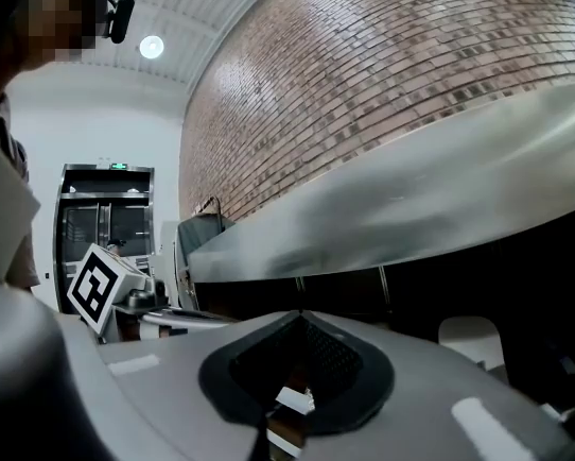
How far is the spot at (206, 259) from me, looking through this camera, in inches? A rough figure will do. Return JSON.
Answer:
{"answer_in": 12}
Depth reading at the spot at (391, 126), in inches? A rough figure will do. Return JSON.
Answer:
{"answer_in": 19}
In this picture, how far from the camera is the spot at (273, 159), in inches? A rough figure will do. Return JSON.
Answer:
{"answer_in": 37}
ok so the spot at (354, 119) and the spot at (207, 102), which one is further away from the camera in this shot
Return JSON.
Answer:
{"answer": "spot at (207, 102)"}
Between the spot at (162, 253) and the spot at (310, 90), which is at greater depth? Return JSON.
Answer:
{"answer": "spot at (162, 253)"}
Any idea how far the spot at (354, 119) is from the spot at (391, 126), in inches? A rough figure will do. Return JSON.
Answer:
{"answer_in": 7}
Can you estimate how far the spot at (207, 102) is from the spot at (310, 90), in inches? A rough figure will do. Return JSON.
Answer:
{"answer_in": 88}
